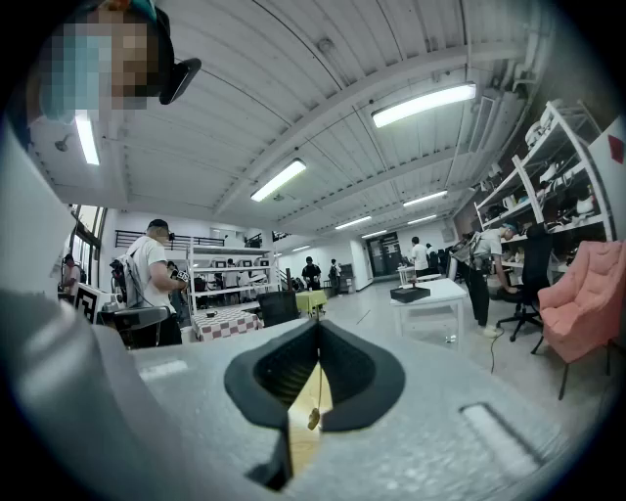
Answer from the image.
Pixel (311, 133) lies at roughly 1.82 meters from the camera.
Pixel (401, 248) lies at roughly 5.37 meters from the camera.
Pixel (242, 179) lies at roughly 2.37 meters from the camera.
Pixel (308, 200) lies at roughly 3.83 meters from the camera.
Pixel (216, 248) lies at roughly 2.74 meters from the camera.
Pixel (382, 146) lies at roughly 2.16 meters from the camera.
